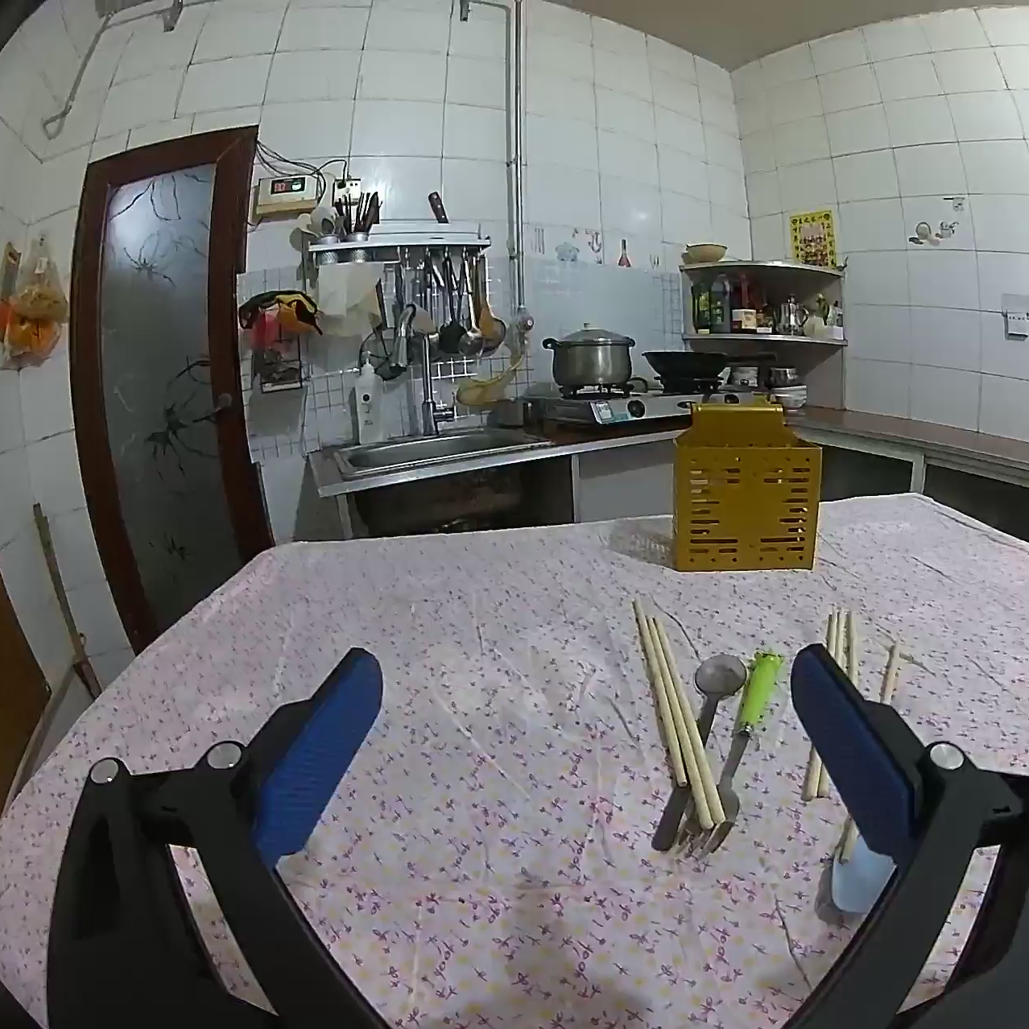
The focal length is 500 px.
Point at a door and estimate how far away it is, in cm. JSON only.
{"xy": [166, 379], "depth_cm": 108.8}
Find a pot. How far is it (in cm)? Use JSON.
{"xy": [590, 359], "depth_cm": 144.3}
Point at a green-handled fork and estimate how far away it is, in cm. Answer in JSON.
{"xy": [750, 725], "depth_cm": 27.4}
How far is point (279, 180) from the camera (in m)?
1.067
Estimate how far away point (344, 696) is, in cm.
8.5
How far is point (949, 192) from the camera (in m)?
1.284
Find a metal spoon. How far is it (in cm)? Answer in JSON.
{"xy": [709, 709], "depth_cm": 29.8}
